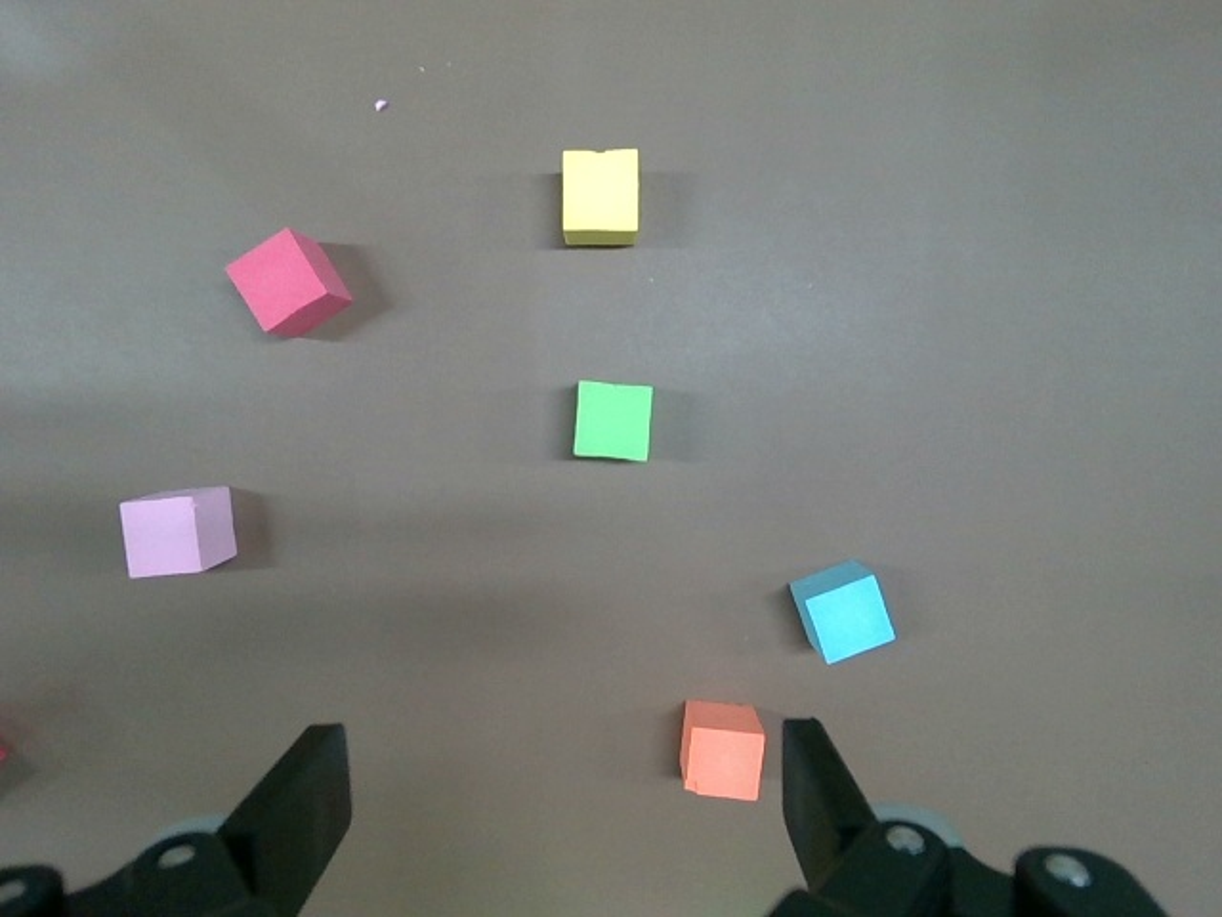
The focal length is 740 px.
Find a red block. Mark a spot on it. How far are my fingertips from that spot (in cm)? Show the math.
Where the fingertips would meet: at (566, 730), depth ≈ 16.4 cm
Red block: at (722, 734), depth ≈ 61.6 cm
Ahead = object depth − fingertip depth = 61.6 − 16.4 = 45.2 cm
Right of the fingertips ≈ 10.0 cm
Down from the fingertips ≈ 16.8 cm
Straight-line distance = √(ahead² + right² + down²) = √(45.2² + 10.0² + 16.8²) = 49.2 cm
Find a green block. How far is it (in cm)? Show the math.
Location: (613, 411)
Edges: (577, 418), (649, 423)
Apparent size = √((649 − 577)² + (423 − 418)²) = 72 px
Physical size ≈ 5.8 cm
Distance from the camera = focal length × physical size / apparent size = 740 × 5.8 / 72 = 59.6 cm
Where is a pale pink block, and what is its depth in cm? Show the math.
Location: (176, 530)
Edges: (174, 492), (183, 572)
Apparent size = √((183 − 174)² + (572 − 492)²) = 81 px
Physical size ≈ 6.4 cm
Distance from the camera = focal length × physical size / apparent size = 740 × 6.4 / 81 = 58.5 cm
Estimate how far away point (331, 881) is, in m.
0.686
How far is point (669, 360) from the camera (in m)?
0.641
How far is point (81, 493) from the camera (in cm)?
65.1
